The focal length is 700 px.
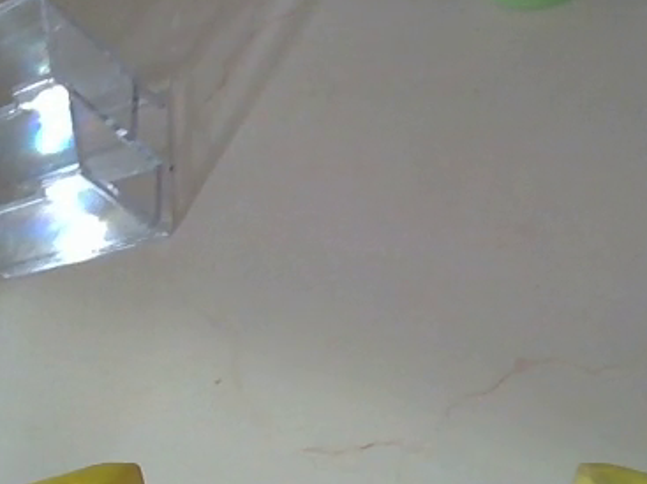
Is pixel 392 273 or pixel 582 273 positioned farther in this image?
pixel 392 273

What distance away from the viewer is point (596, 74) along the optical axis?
0.213m

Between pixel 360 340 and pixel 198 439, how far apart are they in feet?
0.255

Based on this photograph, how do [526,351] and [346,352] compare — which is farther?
[346,352]

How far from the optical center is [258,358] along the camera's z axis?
0.257m

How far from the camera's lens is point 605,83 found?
0.211 metres

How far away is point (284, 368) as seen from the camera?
251mm

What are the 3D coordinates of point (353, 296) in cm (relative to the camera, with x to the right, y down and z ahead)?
(1.1, 1.9, 24.2)

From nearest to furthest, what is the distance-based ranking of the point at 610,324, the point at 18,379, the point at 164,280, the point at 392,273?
the point at 610,324 → the point at 392,273 → the point at 164,280 → the point at 18,379

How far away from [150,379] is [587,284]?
172mm

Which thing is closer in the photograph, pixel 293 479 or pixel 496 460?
pixel 496 460

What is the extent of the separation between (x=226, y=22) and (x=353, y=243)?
114 mm

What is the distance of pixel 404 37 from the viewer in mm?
248

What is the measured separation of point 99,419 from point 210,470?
60mm

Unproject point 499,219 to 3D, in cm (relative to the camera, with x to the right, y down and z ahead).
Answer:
(5.7, -0.7, 22.1)

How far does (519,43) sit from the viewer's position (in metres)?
0.227

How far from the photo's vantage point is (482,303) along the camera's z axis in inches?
8.64

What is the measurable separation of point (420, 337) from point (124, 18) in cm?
20.3

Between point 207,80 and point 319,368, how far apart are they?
0.425ft

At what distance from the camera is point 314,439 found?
0.240 metres

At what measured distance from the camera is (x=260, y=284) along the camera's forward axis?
0.858ft

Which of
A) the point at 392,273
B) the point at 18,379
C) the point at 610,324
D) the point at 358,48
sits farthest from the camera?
the point at 18,379

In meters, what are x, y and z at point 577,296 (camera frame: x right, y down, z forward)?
(0.077, 0.016, 0.206)
